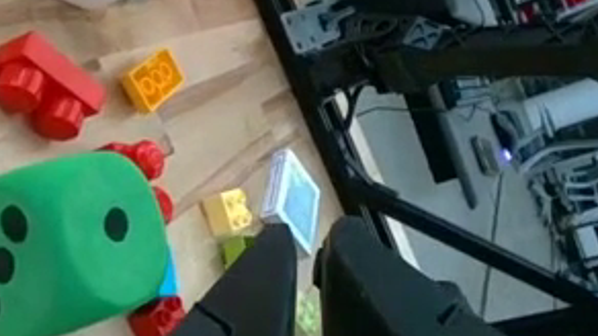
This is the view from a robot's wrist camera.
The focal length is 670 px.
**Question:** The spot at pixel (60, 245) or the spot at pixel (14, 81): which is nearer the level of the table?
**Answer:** The spot at pixel (14, 81)

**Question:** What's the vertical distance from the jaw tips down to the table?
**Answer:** 240mm

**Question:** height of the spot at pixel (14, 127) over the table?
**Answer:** 0mm

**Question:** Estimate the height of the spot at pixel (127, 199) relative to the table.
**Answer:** 77mm

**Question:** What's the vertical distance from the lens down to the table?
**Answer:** 289mm

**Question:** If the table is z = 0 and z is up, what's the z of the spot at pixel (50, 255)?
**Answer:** 70mm

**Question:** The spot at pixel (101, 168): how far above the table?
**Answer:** 77mm

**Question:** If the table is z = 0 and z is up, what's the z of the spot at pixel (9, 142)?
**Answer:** 0mm

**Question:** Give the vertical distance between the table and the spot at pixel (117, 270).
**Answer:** 77mm

